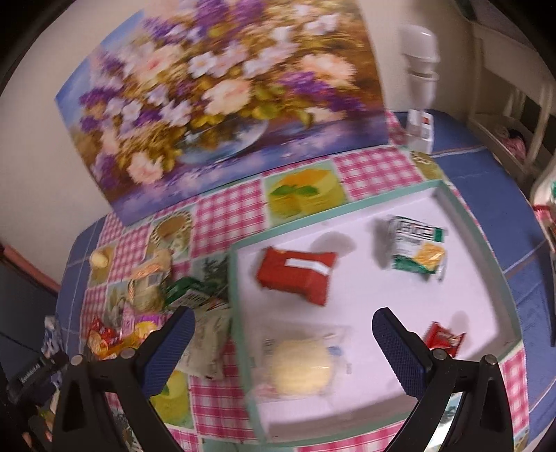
Find the distance between the small red packet at pixel (445, 341) and the camera. Roughly is fine.
142 mm
the depth at pixel (305, 128)? Roughly is fine.
299 mm
Who is nearer to the camera, the green-white cracker packet at pixel (414, 250) or the flower painting at pixel (222, 101)?
the green-white cracker packet
